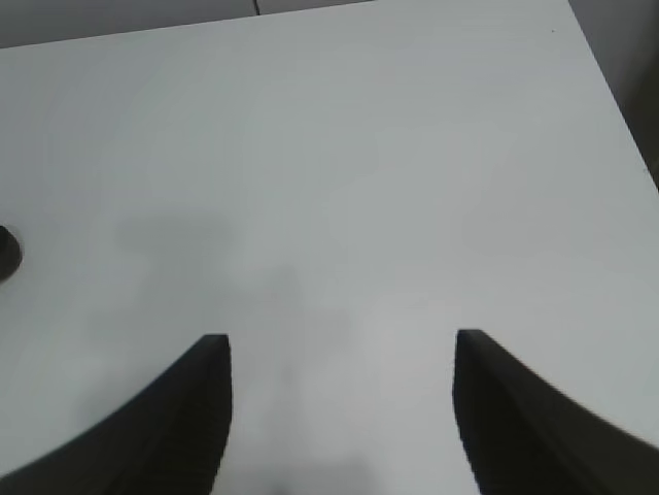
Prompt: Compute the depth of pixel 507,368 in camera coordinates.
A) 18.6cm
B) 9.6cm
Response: B

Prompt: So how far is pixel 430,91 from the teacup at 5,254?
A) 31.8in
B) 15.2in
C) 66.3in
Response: B

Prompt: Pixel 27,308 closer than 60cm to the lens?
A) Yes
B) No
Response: A

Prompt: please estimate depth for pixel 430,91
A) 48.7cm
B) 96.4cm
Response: A

